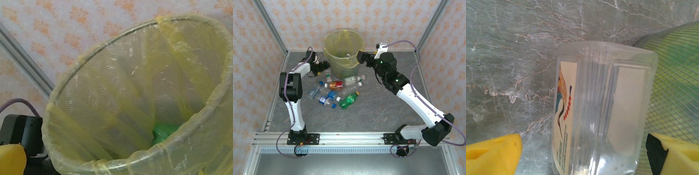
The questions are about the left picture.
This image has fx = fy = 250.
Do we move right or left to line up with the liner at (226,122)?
right
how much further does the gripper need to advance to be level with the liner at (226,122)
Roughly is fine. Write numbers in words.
eleven centimetres
